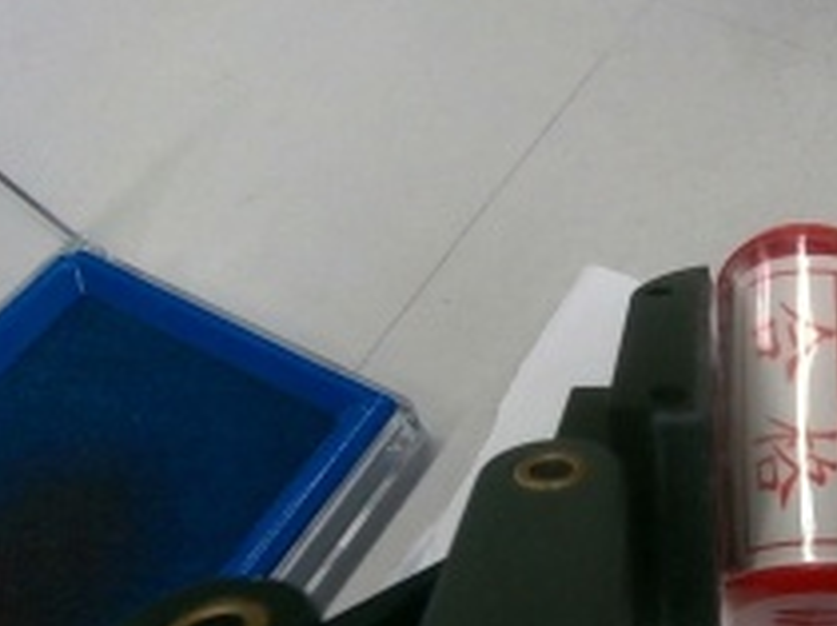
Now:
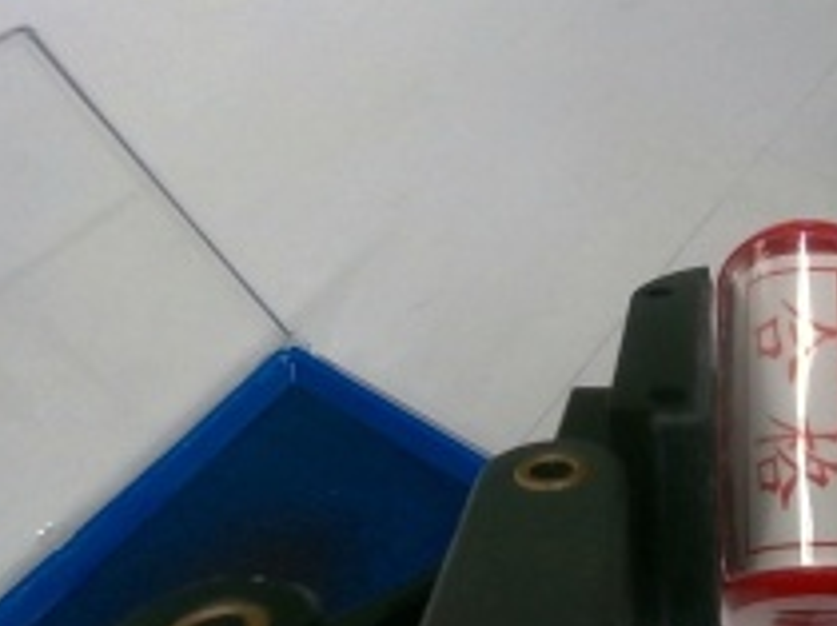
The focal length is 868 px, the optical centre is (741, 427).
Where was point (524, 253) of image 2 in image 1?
[372, 129]
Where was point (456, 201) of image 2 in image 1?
[290, 75]
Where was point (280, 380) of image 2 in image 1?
[65, 291]
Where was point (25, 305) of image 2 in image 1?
out of view
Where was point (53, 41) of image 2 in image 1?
out of view
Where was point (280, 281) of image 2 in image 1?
[81, 181]
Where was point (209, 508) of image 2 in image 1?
out of view
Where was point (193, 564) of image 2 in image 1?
out of view
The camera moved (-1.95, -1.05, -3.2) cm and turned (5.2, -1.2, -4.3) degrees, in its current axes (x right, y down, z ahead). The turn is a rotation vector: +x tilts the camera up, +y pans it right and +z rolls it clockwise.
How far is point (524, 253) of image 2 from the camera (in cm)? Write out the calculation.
Same point in image 1: (372, 129)
Lens distortion: small
Corrected for the turn = (372, 129) rotated by (-5.2, 1.2, 4.3) degrees = (423, 192)
Disparity in x = 423 - 524 = -101 px
Pixels from centre = 423 - 741 = -318 px
Depth = (focal length * move right - pixels from centre * move ahead) / disparity = (868 * (-1.95) - (-318) * (-3.2)) / (-101) = (-1692.6 - 1017.6) / (-101) = -2710.2 / (-101) = 26.8 cm
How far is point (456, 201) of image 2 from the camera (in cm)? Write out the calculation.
Same point in image 1: (290, 75)
Lens distortion: small
Corrected for the turn = (290, 75) rotated by (-5.2, 1.2, 4.3) degrees = (351, 136)
Disparity in x = 351 - 456 = -105 px
Pixels from centre = 351 - 741 = -390 px
Depth = (focal length * move right - pixels from centre * move ahead) / disparity = (868 * (-1.95) - (-390) * (-3.2)) / (-105) = (-1692.6 - 1248) / (-105) = -2940.6 / (-105) = 28.0 cm
